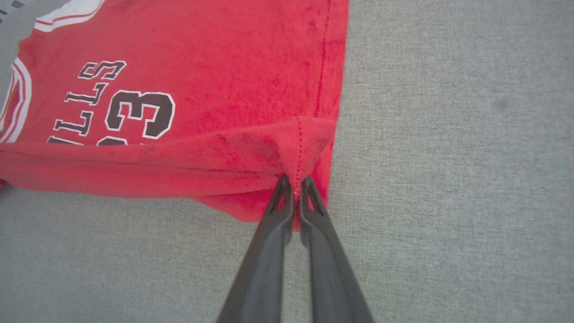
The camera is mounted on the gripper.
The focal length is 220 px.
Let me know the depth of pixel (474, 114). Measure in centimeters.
14.4 cm.

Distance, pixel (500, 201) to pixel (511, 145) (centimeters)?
3.7 cm.

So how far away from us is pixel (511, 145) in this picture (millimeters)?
136 mm.

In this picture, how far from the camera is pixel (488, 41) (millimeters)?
154 mm.

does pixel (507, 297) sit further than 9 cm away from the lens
Yes.

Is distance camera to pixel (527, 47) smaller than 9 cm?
No.

